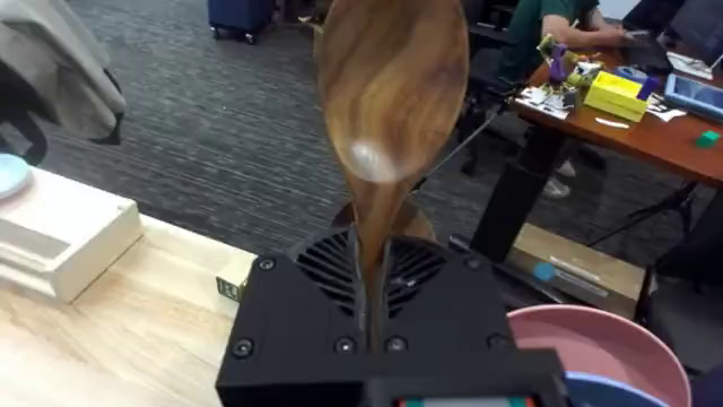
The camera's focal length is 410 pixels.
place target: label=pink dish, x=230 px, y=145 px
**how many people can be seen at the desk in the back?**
There is one person, partly in view.

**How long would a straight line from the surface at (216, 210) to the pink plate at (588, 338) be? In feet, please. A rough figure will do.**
around 6 feet

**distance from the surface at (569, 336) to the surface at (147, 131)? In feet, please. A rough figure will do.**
around 8 feet

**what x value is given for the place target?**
230 px

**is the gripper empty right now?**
No, it's holding a wooden spoon.

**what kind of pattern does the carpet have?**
dark grey with thin streaky lines

